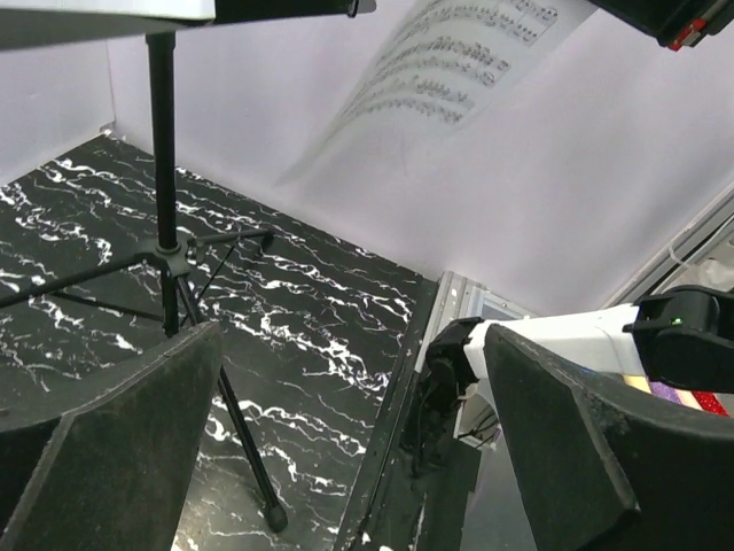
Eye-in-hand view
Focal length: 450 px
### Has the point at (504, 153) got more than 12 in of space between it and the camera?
Yes.

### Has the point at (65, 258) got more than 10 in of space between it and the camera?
Yes.

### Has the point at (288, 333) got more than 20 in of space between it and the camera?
Yes.

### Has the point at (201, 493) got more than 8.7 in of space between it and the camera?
Yes.

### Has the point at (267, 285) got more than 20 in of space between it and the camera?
Yes.

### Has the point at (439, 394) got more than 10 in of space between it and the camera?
Yes.

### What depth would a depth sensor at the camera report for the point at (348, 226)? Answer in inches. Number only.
34.5

